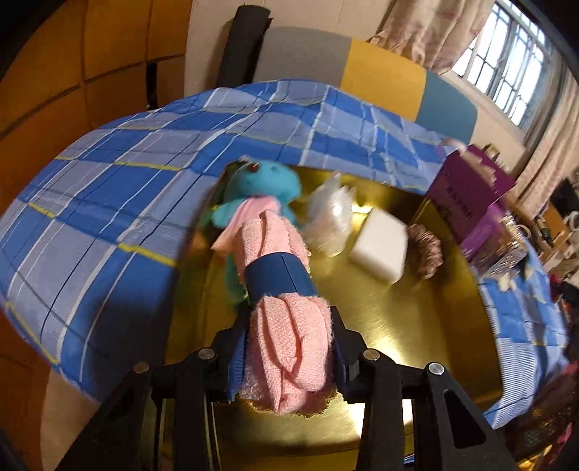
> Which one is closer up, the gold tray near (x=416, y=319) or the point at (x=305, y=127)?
gold tray near (x=416, y=319)
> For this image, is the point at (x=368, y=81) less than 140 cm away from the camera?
Yes
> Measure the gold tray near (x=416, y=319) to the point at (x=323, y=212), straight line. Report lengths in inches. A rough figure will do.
6
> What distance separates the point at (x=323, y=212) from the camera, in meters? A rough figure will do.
0.20
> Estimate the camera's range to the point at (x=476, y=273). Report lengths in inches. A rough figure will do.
9
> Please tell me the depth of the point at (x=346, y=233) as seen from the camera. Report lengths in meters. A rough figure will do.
0.20
